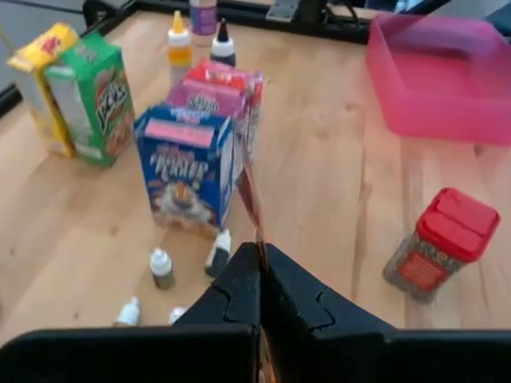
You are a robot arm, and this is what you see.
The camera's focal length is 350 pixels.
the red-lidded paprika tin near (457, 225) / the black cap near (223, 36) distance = 32.5 cm
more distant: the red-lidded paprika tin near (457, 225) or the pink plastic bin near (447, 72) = The pink plastic bin
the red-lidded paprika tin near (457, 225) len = 9.5 cm
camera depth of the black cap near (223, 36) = 42.2 cm
